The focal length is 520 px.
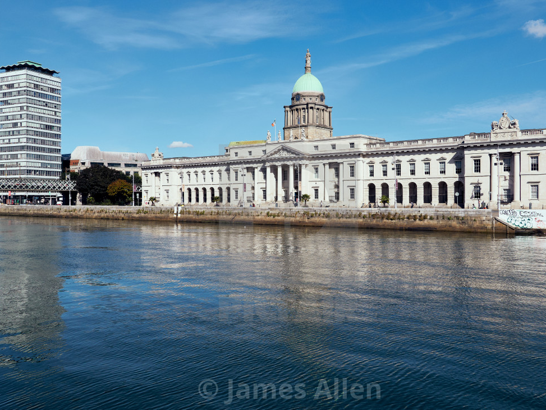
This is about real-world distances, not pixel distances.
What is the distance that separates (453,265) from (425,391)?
20.9 m

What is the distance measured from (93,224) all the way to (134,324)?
67.3 meters

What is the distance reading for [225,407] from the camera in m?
11.0

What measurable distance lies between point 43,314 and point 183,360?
25.3ft

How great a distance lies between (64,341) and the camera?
15.3 m

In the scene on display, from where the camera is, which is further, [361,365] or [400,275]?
[400,275]

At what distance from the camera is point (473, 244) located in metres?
44.2

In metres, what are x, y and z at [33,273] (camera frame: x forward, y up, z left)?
(28.31, -3.67, 12.75)

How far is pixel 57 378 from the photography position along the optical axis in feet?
41.0

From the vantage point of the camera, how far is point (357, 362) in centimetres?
1336

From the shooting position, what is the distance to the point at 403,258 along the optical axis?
34529mm

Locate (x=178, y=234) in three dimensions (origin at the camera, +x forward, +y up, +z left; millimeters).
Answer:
(59482, -3338, 10707)

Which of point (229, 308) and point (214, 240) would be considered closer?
point (229, 308)

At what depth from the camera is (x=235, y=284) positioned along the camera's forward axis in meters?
24.7

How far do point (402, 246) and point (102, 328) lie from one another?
30.5 metres

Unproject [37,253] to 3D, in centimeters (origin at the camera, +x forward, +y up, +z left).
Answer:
(3886, -352, 1721)

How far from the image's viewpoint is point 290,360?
44.6 ft

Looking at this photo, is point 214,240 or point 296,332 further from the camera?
point 214,240

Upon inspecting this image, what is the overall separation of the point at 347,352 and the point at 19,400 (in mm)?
7932

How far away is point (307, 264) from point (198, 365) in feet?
62.3

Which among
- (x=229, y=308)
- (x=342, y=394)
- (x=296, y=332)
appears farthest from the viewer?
(x=229, y=308)

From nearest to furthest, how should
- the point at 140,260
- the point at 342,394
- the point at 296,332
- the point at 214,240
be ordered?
1. the point at 342,394
2. the point at 296,332
3. the point at 140,260
4. the point at 214,240

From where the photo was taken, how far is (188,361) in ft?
44.5
